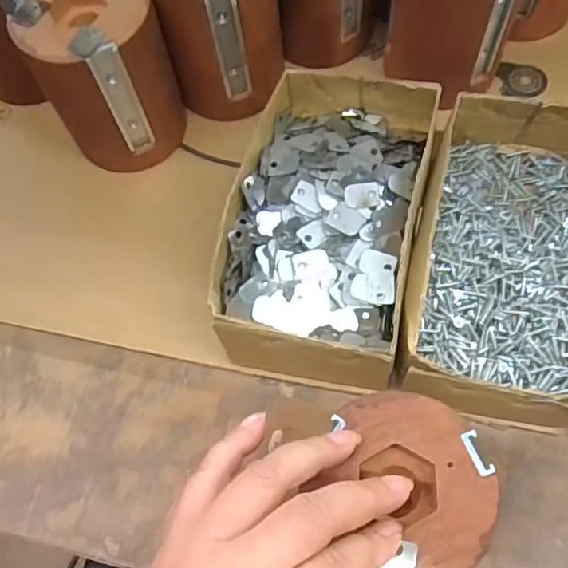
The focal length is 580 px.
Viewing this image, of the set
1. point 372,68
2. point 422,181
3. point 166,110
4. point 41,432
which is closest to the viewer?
point 422,181

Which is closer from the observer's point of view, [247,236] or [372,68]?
[247,236]

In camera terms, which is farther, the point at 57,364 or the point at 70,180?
the point at 70,180

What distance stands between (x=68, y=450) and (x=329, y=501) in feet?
0.673

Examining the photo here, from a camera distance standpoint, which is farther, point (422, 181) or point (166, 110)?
point (166, 110)

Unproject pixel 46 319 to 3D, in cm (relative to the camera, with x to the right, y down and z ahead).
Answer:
(-15.3, 2.4, 37.7)

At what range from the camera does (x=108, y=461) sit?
0.336 meters

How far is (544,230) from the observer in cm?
34.9

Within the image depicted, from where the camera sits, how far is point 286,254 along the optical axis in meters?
0.333

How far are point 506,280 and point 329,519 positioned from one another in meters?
0.186

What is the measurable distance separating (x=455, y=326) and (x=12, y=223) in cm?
30.5

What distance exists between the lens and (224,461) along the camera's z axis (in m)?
0.221

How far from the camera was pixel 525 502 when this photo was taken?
0.306m

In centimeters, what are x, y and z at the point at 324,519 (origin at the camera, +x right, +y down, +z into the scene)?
(1.4, 8.0, 19.1)

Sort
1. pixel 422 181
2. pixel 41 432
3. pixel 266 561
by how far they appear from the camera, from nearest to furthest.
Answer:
1. pixel 266 561
2. pixel 422 181
3. pixel 41 432

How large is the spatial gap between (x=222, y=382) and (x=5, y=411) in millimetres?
133

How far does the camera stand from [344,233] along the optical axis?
0.333 m

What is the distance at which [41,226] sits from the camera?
40.6 centimetres

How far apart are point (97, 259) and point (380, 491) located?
26.3 centimetres

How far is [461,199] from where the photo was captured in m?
0.352

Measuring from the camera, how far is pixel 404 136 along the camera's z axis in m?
0.372

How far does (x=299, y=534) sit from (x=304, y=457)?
3.1 centimetres

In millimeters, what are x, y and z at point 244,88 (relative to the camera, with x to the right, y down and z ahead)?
(-26, -130, 397)
